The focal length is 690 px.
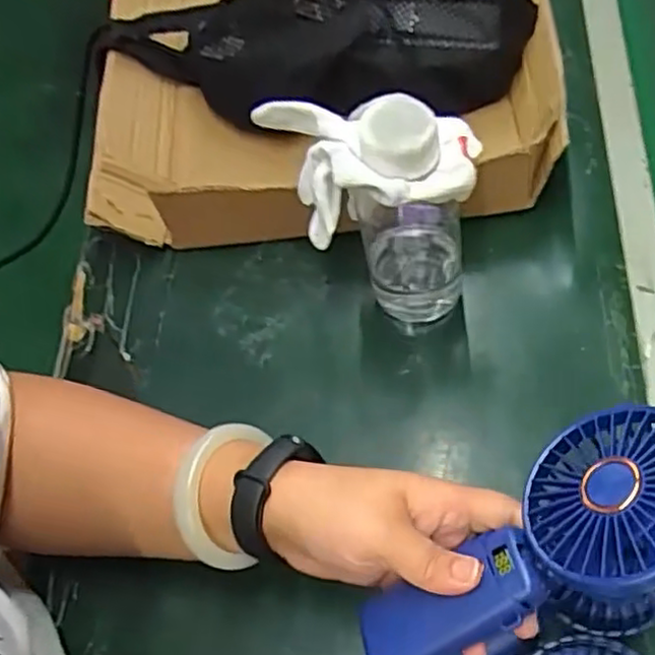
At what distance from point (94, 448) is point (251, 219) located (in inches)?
8.30

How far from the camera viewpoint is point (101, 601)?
43.0 centimetres

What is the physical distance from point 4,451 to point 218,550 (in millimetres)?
116

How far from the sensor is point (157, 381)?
0.52 m

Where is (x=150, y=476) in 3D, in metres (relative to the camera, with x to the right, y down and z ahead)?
(-0.087, 0.079, 0.366)

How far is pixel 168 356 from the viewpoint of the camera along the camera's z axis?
20.47 inches

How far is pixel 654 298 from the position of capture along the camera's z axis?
481mm

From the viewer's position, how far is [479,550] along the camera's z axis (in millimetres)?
307

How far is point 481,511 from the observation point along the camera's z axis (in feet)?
1.03

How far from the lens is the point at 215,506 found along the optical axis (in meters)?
0.36

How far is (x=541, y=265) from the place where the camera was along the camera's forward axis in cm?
51.1

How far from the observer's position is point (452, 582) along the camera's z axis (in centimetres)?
29.2

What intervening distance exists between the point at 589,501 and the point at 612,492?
0.01m

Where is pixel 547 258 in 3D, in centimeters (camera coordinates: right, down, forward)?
(16.8, -5.1, 51.4)

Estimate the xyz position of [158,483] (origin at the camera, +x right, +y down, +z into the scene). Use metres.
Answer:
(-0.083, 0.082, 0.365)

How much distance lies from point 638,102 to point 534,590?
48.5 cm

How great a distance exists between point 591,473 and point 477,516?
2.42 inches

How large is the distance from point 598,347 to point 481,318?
0.285 ft
